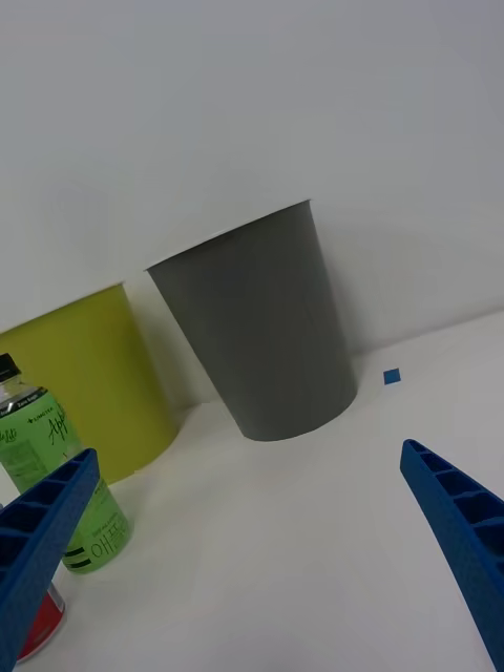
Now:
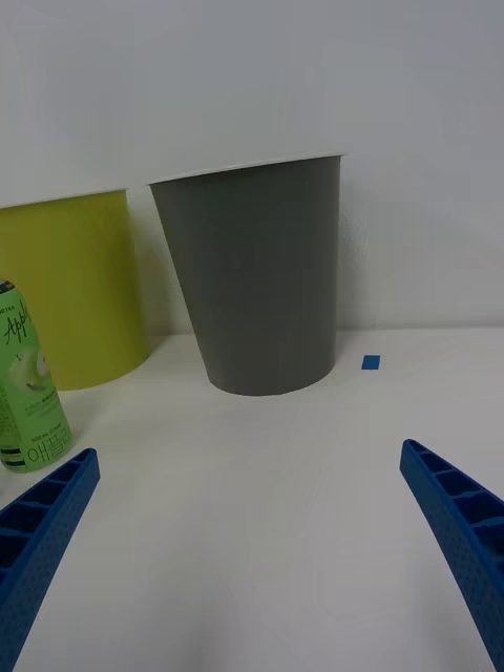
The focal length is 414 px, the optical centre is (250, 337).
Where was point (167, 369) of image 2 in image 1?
[201, 437]
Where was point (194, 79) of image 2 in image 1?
[161, 174]
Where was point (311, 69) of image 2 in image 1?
[260, 139]
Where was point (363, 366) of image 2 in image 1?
[385, 382]
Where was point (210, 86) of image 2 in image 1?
[176, 176]
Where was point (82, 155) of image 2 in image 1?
[77, 264]
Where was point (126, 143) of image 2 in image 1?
[114, 243]
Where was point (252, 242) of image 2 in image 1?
[251, 294]
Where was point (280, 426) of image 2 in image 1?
[325, 458]
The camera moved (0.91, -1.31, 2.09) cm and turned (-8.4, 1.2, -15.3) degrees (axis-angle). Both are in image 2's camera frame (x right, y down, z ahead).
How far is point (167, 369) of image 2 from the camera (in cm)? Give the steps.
Same point in image 1: (201, 437)
Lens distortion: small
Corrected for the turn = (201, 437) rotated by (8.4, -1.2, 15.3) degrees = (177, 358)
Disparity in y = 358 - 369 = -11 px
Pixels from centre = 358 - 337 = 21 px
Depth = (focal length · move down - pixels from centre · move ahead) / disparity = (414 · (-1.31) - 21 · 2.09) / (-11) = (-542.34 - 43.89) / (-11) = -586.23 / (-11) = 53.3 cm
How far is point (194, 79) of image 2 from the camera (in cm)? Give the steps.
Same point in image 1: (161, 174)
Lens distortion: small
Corrected for the turn = (161, 174) rotated by (8.4, -1.2, 15.3) degrees = (203, 78)
Disparity in x = 203 - 194 = 9 px, too small to triangulate
Depth ≈ 49.7 cm
